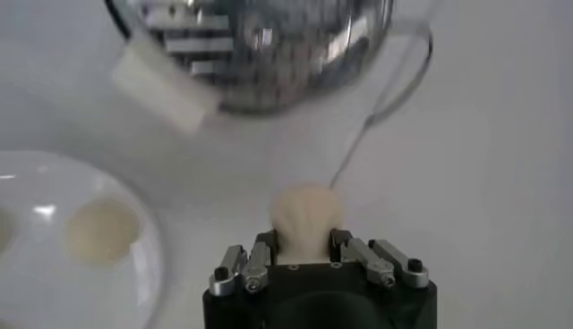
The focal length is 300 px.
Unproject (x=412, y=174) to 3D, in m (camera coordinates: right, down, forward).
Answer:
(0.283, 0.011, 0.674)

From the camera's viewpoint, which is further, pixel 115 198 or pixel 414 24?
pixel 414 24

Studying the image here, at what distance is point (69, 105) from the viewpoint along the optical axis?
383 millimetres

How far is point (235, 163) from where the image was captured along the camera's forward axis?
49.3 centimetres

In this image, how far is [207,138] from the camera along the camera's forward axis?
1.537 ft

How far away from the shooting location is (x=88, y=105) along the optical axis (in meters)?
0.392

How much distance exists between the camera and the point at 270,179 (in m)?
0.525

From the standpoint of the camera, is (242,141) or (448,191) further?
(448,191)

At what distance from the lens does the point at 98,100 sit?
1.302 ft

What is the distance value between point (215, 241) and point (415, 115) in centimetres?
50.6

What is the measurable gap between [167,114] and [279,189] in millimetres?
302

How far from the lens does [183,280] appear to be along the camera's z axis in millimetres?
467

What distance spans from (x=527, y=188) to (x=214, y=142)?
36.67 inches

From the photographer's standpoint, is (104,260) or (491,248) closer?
(104,260)

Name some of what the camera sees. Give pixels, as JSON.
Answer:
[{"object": "bun", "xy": [306, 214]}]

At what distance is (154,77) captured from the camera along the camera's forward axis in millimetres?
251

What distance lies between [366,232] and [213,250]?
1.054 ft

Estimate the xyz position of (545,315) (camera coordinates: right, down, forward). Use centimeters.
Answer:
(86.1, 48.8, 98.2)
